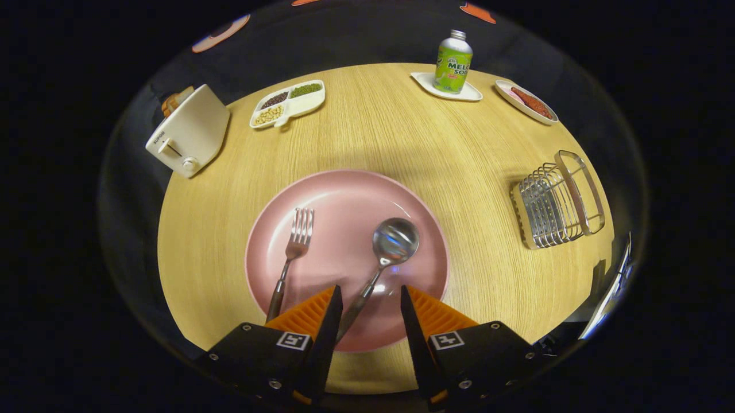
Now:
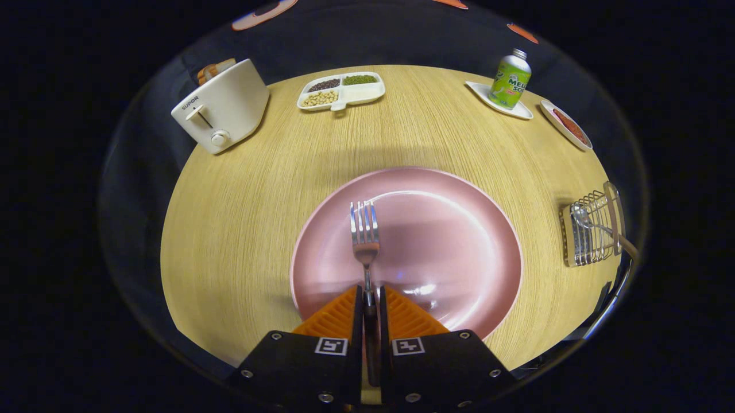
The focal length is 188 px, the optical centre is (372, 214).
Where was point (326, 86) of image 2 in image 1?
[275, 101]
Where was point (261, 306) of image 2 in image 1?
[239, 303]
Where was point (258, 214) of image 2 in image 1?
[226, 226]
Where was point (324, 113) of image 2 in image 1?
[272, 129]
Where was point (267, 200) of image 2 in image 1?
[231, 213]
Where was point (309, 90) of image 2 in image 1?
[261, 108]
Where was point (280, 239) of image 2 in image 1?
[243, 244]
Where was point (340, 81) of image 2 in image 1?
[288, 94]
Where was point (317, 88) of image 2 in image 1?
[268, 104]
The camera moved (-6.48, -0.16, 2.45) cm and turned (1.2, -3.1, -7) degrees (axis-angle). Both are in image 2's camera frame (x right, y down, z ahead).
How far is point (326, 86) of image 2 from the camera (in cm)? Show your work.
Same point in image 1: (275, 101)
Lens distortion: too large to triangulate
Depth by eye ≈ 28.2 cm
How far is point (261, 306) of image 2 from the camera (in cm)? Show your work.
Same point in image 1: (239, 303)
Lens distortion: too large to triangulate
Depth by eye ≈ 16.3 cm
